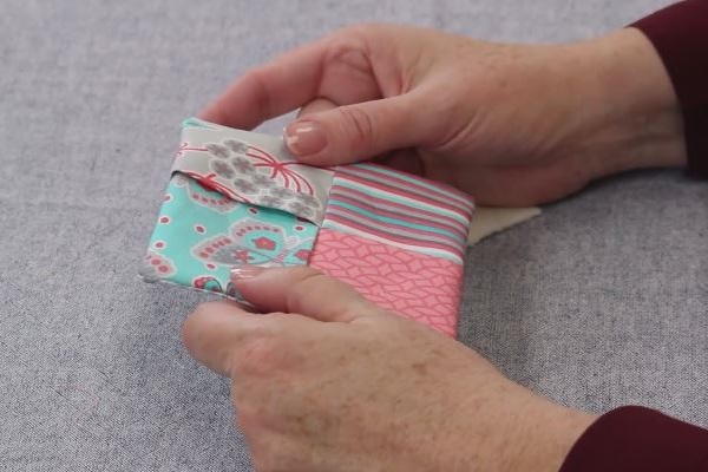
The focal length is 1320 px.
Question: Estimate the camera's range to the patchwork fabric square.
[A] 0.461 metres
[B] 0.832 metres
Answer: A

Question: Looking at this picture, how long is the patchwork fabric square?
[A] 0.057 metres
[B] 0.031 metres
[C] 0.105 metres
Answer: C

